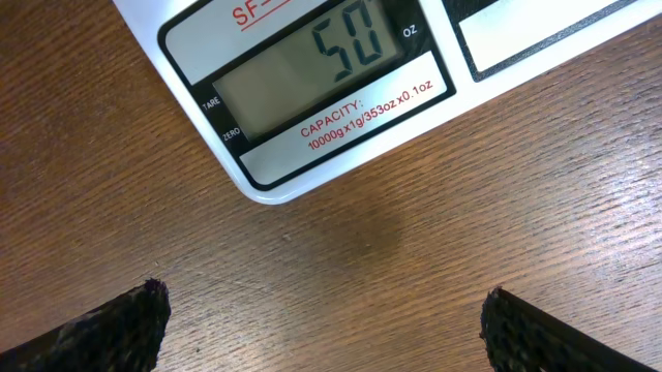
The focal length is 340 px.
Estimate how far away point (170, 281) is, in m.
0.139
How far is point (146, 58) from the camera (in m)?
0.117
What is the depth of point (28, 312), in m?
0.150
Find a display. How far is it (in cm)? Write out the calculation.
Pixel: (338, 48)
Opposite edges: (231, 112), (386, 19)
Apparent size = √((386 - 231)² + (112 - 19)²) = 181 px
Real size ≈ 5.1 cm
Distance from the camera = focal length × real size / apparent size = 340 × 5.1 / 181 = 9.6 cm
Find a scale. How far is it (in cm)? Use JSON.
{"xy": [311, 82], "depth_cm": 9.6}
